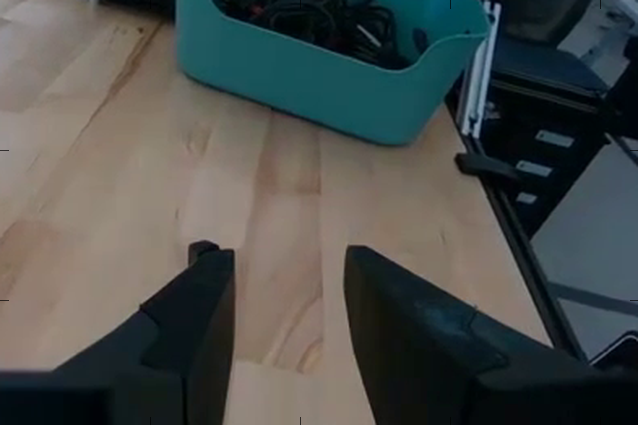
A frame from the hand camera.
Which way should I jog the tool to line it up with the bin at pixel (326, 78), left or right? Right
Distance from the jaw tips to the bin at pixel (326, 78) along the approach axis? 36.9 centimetres
